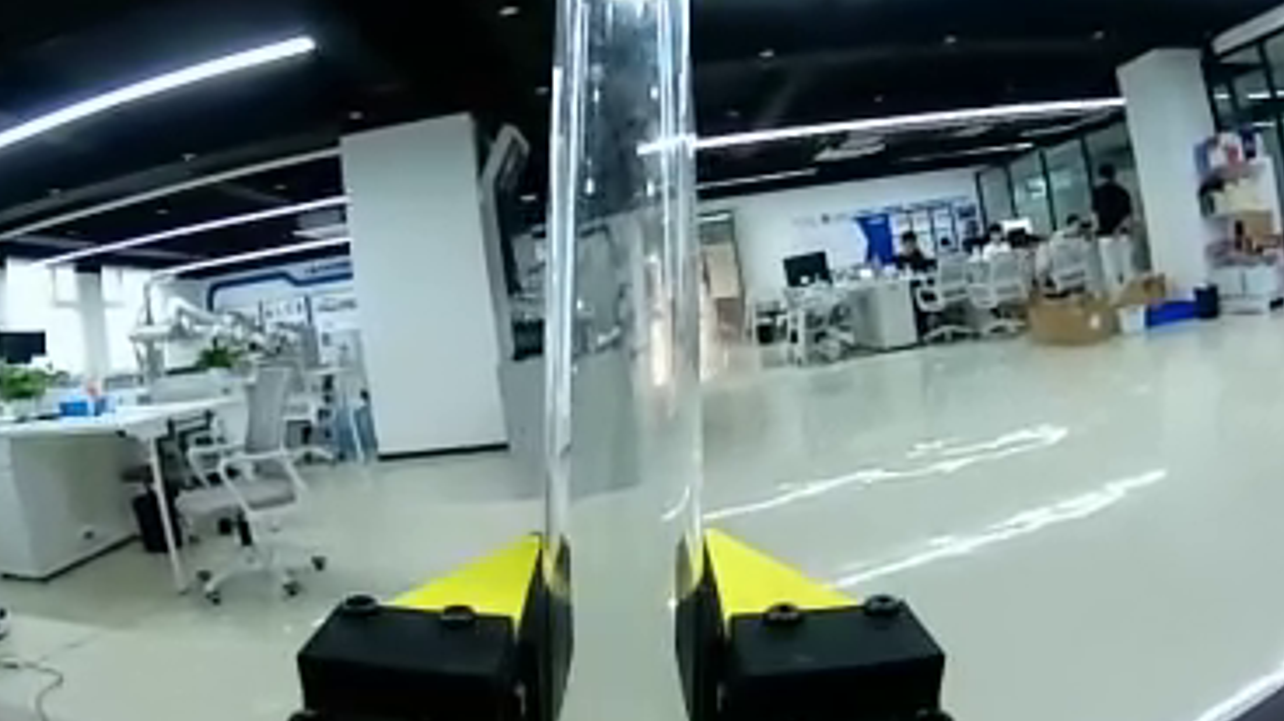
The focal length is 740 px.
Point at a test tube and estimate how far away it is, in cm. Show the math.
Location: (624, 544)
Endpoints: (547, 470), (697, 470)
Span in pixels = 697 − 547 = 150 px
Real span ≈ 2.2 cm
Distance = focal length × real span ÷ span in pixels = 740 × 2.2 ÷ 150 = 10.9 cm
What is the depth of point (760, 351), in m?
6.15
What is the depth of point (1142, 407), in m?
3.25
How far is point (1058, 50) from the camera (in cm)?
508.1
